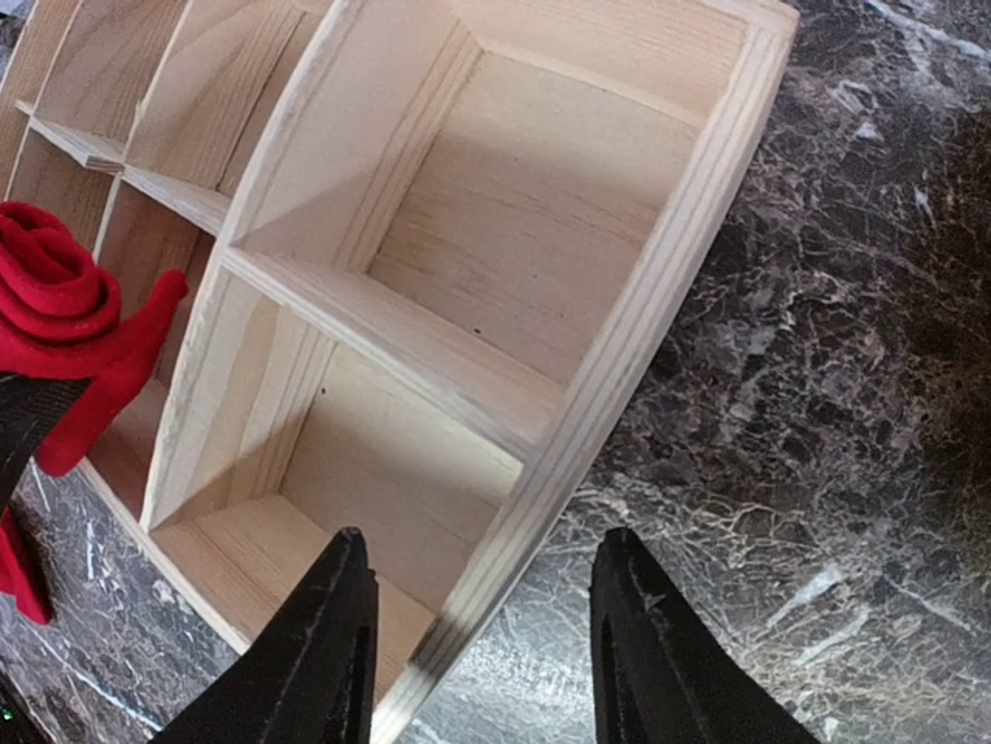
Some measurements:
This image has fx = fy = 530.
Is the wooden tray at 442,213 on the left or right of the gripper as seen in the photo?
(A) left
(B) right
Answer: A
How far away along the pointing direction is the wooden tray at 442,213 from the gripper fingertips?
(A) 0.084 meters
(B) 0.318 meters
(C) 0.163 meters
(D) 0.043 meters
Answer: A
